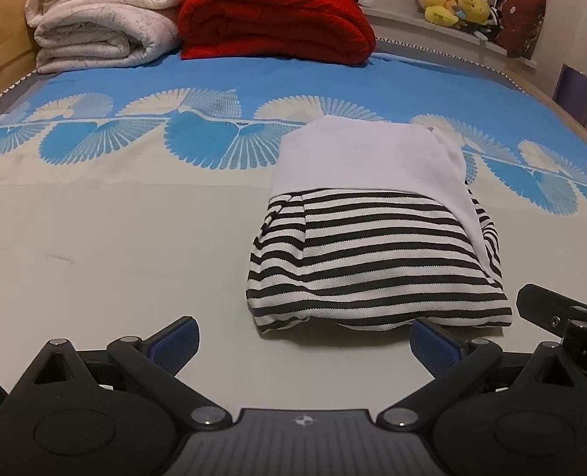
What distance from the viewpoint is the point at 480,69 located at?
114.3 centimetres

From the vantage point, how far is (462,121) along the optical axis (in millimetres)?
681

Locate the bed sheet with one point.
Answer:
(96, 247)

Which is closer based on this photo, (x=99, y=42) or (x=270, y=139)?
(x=270, y=139)

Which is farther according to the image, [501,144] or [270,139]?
[501,144]

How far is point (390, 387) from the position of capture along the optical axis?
0.833 feet

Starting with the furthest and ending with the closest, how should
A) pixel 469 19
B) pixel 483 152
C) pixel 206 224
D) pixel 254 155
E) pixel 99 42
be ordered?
pixel 469 19, pixel 99 42, pixel 483 152, pixel 254 155, pixel 206 224

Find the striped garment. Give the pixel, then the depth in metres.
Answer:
[373,264], 0.269 metres

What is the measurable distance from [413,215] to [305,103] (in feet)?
1.449

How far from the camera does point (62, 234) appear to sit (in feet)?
1.128

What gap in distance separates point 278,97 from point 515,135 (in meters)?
0.623

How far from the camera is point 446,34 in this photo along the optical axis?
1134 millimetres

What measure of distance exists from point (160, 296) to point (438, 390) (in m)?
0.292

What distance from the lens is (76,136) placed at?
0.503 m

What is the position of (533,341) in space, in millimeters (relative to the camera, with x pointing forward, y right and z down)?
(282, 273, 119)

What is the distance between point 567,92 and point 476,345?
5.273ft

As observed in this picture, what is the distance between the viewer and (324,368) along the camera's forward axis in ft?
0.872

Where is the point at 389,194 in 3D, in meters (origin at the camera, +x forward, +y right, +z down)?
(0.307, 0.094, -0.043)

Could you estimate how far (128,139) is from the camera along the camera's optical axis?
498mm
